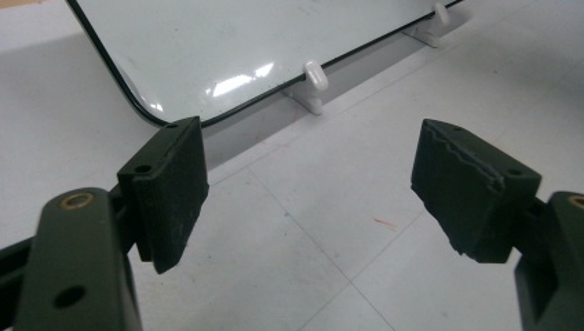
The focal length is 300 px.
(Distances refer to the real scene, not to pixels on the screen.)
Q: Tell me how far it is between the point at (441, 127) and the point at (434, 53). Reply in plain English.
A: Close to 24.7cm.
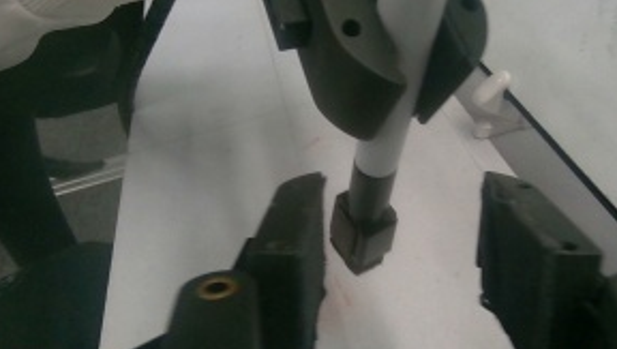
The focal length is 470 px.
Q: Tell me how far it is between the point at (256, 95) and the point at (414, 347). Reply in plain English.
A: Close to 21.0cm.
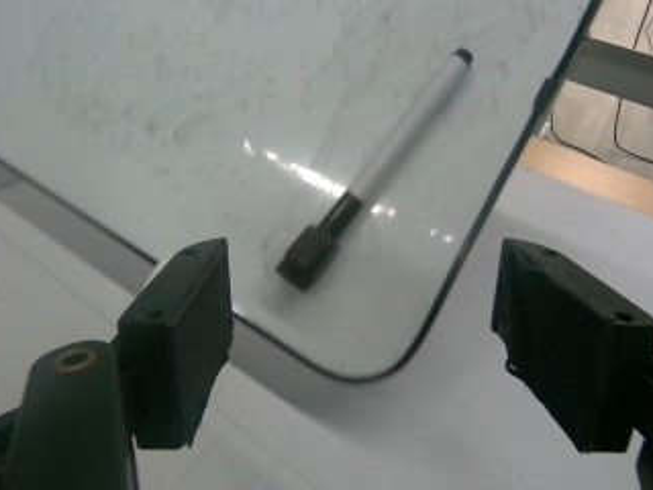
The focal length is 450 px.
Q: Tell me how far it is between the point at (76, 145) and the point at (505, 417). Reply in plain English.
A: Close to 26.5cm.
